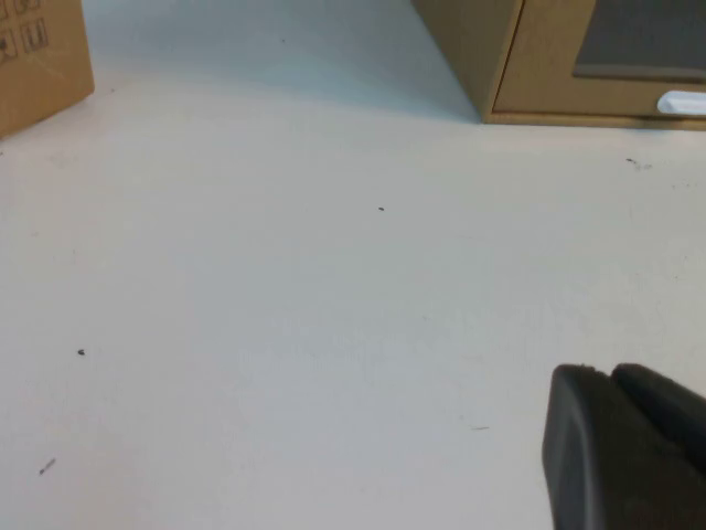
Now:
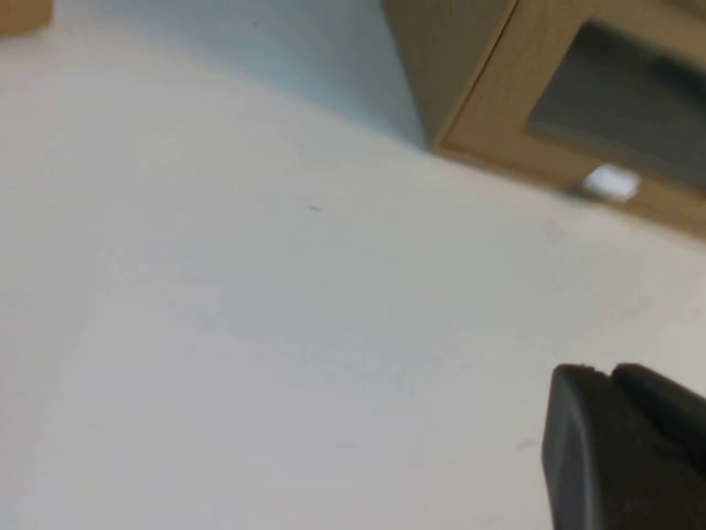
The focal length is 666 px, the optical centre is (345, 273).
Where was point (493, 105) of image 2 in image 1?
[535, 60]
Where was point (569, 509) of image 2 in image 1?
on the gripper
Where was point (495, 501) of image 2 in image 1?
hidden
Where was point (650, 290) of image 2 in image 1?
out of view
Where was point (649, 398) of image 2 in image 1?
on the gripper
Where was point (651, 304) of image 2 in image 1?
out of view
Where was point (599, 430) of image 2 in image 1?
on the gripper
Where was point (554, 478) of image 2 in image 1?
on the gripper
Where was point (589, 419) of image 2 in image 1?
on the gripper
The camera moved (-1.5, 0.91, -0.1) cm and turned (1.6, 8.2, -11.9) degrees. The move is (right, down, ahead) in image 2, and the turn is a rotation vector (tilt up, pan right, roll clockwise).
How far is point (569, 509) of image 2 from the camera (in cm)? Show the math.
Same point in image 1: it moves with the camera, so can't triangulate
Estimated depth ~ 10.2 cm
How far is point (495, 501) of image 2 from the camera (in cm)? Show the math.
Same point in image 1: hidden, so can't triangulate
Estimated depth ~ 25.7 cm
